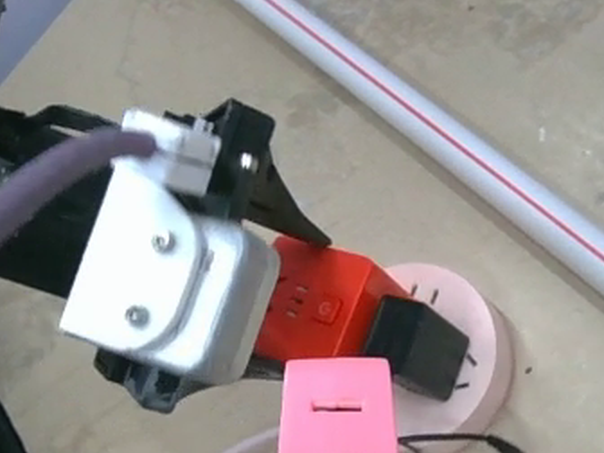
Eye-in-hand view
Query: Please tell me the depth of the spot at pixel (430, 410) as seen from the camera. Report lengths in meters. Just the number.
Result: 0.388
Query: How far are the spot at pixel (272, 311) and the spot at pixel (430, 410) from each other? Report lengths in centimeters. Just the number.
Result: 10.0
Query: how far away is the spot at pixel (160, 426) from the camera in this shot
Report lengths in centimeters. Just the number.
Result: 49.0
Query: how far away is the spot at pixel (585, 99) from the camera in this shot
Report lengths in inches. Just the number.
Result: 17.1
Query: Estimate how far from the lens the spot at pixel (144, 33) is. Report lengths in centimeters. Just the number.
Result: 63.5
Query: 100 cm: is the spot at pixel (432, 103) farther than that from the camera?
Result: No
